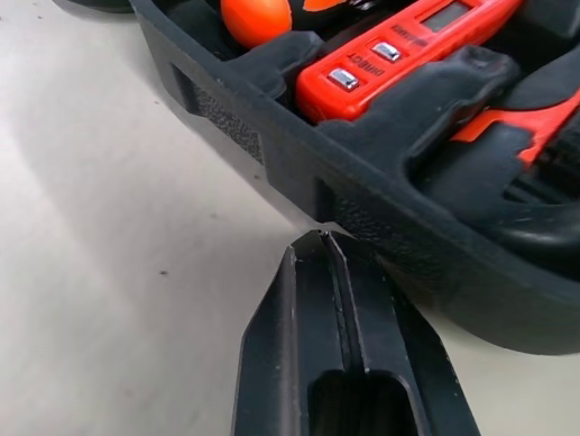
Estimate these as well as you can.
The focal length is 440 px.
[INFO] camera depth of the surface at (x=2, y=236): 3.9 inches
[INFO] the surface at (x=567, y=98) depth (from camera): 3.7 inches
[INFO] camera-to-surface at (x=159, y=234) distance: 4.0 inches
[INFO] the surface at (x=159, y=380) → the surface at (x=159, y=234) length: 1.3 inches
